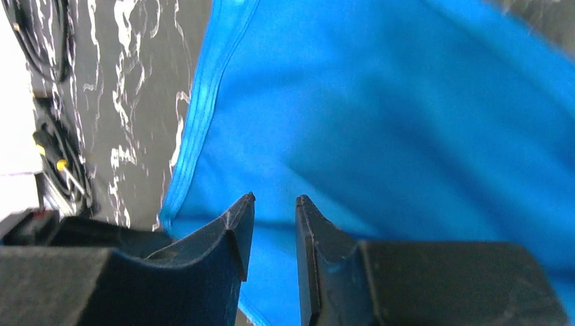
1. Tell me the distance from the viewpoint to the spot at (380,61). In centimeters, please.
Approx. 12.2 centimeters.
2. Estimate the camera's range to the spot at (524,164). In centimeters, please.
Approx. 10.2 centimeters.
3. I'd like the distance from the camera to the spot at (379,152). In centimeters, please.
Approx. 13.8 centimeters.
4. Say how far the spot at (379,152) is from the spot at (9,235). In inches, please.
Approx. 8.1 inches.
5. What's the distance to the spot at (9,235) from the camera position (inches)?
Approx. 6.4 inches.
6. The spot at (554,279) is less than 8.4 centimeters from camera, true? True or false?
False.
